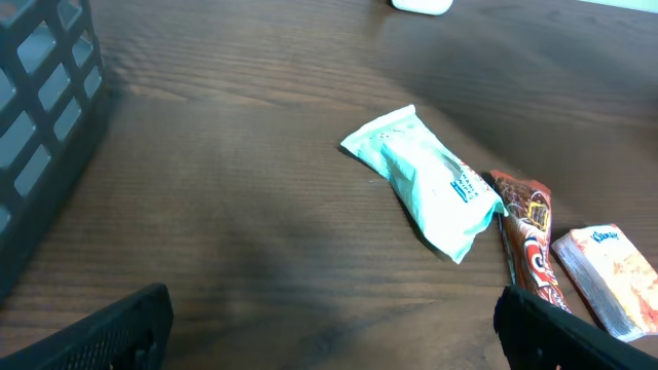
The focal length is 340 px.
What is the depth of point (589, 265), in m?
0.228
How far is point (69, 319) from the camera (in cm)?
17.1
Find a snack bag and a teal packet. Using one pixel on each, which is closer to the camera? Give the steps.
Snack bag: at (526, 194), depth ~ 25.4 cm
Teal packet: at (453, 201), depth ~ 22.9 cm
Depths: 22.9 < 25.4
Answer: teal packet
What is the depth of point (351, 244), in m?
0.230
